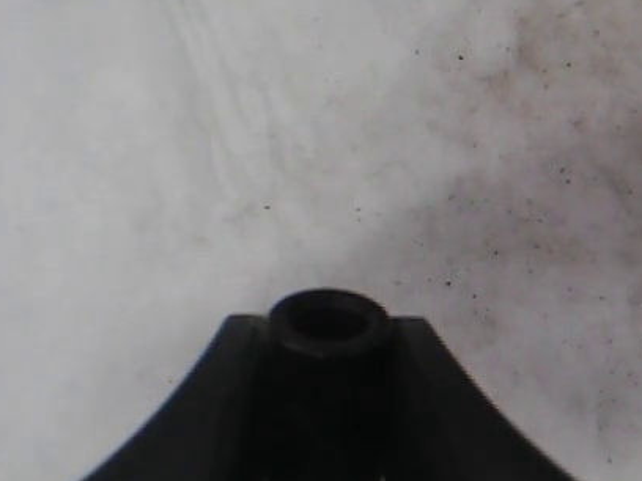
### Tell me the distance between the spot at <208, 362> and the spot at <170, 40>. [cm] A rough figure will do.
approx. 19 cm

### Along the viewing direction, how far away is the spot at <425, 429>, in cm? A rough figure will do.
approx. 9 cm

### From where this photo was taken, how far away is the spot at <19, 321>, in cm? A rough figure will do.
approx. 26 cm

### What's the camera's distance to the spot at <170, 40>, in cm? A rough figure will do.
approx. 26 cm

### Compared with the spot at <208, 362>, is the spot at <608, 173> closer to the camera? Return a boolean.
false

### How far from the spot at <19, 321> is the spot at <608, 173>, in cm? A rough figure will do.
approx. 20 cm

